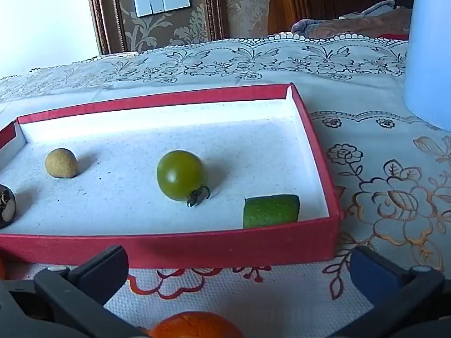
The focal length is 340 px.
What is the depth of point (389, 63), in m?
0.46
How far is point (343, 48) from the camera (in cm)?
53.2
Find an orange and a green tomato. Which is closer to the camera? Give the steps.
Orange: pixel (197, 328), depth ≈ 12.0 cm
Green tomato: pixel (181, 176), depth ≈ 21.6 cm
Compare the depths: 12.0 < 21.6
Answer: orange
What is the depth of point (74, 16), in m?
0.81
